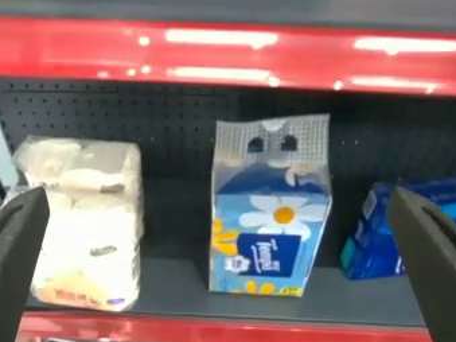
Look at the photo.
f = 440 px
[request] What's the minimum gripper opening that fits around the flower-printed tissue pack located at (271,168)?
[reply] 132 millimetres.
